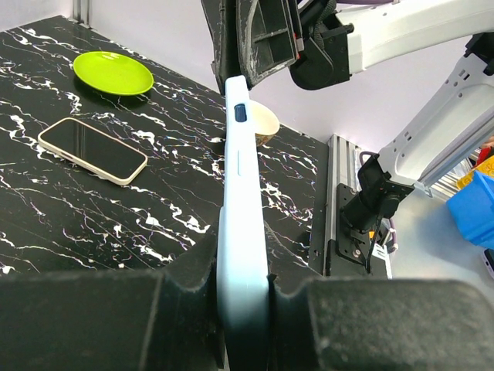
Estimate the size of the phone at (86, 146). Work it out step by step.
Real span ≈ 15.4 cm
Edge pixels: (49, 128), (138, 172)
Span in the image = √((138 − 49)² + (172 − 128)²) = 99 px
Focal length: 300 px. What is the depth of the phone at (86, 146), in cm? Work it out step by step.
Depth = focal length × real span ÷ span in the image = 300 × 15.4 ÷ 99 = 46.7 cm
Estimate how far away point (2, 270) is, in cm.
32.6
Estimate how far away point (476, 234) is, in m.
0.718
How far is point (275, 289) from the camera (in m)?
0.069
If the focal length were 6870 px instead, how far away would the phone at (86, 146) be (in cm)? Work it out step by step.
Depth = focal length × real span ÷ span in the image = 6870 × 15.4 ÷ 99 = 1068.7 cm
